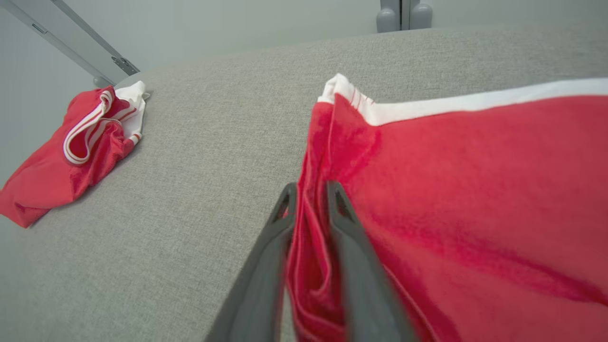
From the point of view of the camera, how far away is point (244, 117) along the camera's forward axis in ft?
0.793

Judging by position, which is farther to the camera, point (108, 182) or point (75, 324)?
point (108, 182)

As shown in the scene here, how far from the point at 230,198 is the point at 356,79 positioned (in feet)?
0.517

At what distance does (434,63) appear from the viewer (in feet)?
0.673

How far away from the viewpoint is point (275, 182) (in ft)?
0.625

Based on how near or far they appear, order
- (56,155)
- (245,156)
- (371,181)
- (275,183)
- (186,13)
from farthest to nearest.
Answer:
(186,13) → (56,155) → (245,156) → (275,183) → (371,181)

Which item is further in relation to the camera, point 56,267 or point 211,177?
point 56,267

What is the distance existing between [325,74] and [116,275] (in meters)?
0.271

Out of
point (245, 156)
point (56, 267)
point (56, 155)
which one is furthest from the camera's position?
point (56, 155)

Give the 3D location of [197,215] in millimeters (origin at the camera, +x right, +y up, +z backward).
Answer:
(-91, -39, -201)

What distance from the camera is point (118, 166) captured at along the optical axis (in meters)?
0.278

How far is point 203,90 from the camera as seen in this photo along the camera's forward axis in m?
0.298

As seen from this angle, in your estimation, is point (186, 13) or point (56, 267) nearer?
point (56, 267)

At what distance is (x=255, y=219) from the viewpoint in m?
0.181

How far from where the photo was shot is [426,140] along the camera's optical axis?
0.155m

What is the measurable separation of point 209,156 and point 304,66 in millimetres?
141

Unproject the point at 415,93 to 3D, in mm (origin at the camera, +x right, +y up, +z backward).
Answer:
(92, 63, -191)

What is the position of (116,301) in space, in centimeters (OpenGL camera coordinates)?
(-15.9, -11.1, -19.3)

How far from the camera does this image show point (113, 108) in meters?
0.289

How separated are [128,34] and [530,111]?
105.6 cm

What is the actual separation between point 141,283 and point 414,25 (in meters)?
0.600

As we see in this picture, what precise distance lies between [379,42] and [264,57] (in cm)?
14.2

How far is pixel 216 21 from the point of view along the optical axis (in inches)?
24.35
